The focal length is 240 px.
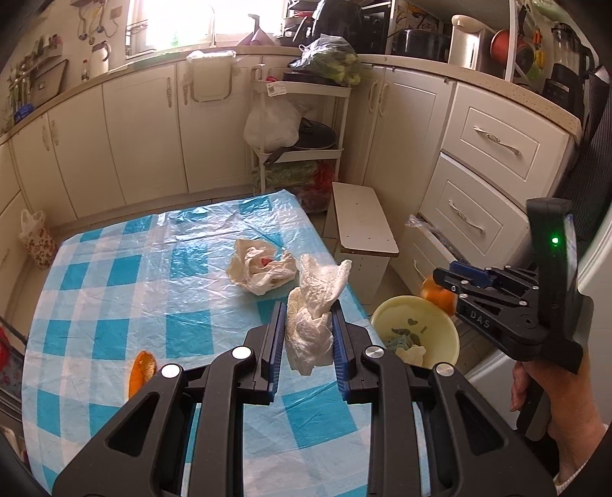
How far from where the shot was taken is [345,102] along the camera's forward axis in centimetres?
79.8

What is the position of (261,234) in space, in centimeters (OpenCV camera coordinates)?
(-6.5, -2.0, 34.8)

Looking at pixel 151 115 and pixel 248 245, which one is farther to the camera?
pixel 151 115

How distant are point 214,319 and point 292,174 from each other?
81.7cm

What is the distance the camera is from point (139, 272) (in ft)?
0.891

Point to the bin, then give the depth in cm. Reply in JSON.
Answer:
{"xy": [421, 321], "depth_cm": 52.5}

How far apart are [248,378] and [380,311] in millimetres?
460

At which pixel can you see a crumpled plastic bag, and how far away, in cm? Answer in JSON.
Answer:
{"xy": [262, 268], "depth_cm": 26.6}

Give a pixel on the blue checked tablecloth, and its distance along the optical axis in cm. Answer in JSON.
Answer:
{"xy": [114, 305], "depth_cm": 22.7}

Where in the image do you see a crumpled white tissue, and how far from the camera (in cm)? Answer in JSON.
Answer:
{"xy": [311, 317], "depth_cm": 10.6}

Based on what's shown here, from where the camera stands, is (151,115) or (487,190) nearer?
(487,190)

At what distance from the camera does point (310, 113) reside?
987 mm

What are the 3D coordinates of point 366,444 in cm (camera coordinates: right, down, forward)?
(5.5, 17.5, 15.0)

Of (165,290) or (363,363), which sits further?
(165,290)

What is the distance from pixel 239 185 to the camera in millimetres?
1138

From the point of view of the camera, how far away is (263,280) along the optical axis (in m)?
0.241

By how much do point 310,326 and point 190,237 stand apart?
29.5cm

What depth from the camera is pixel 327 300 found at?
4.27 inches

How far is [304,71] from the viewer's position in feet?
2.215

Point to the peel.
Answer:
(436, 294)

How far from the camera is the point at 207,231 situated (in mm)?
345

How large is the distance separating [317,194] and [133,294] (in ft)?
3.002
